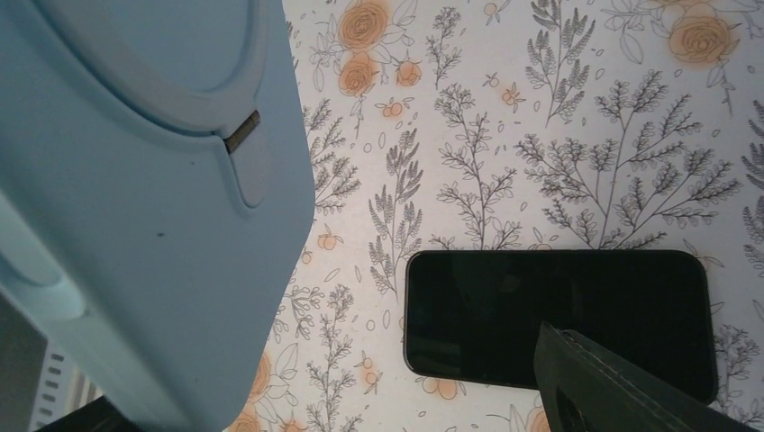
**Question:** With col = 1 - int(2 * x / width), which index would the black phone get, column 0 or column 1?
**Answer:** column 0

**Question:** To get the floral cloth at (540,123) centred in the shot as soon as possible, should the camera turn right or left?
**Answer:** right

**Question:** Annotating this image, I draw a line starting at the gripper and ending at the black phone. Does it head right or left?
**Answer:** right

